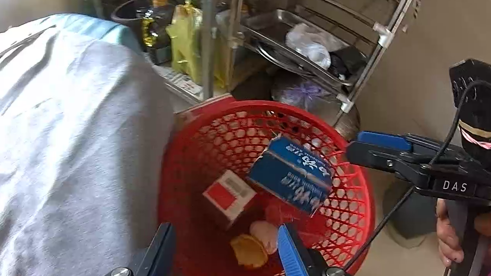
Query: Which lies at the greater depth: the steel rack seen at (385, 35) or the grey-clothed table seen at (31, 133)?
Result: the steel rack
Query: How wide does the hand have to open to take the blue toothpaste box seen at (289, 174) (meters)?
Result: roughly 0.091 meters
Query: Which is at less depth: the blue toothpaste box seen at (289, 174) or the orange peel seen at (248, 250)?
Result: the blue toothpaste box
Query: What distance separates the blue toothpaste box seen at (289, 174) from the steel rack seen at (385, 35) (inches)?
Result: roughly 12.5 inches
